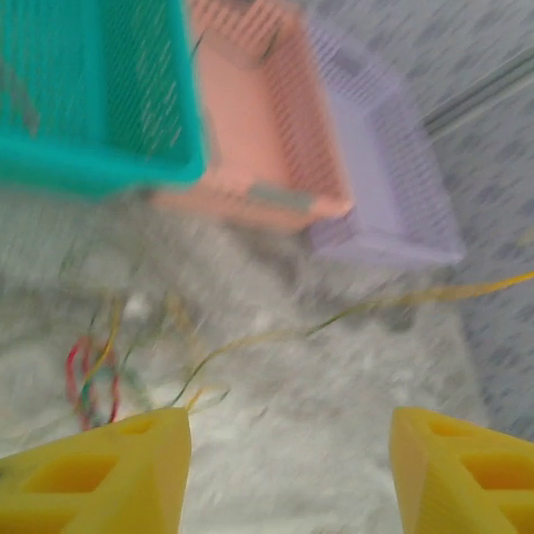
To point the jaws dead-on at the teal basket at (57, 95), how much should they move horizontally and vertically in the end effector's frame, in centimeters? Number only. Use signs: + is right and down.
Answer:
(-19.7, -4.6)
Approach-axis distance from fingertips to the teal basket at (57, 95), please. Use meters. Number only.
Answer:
0.323
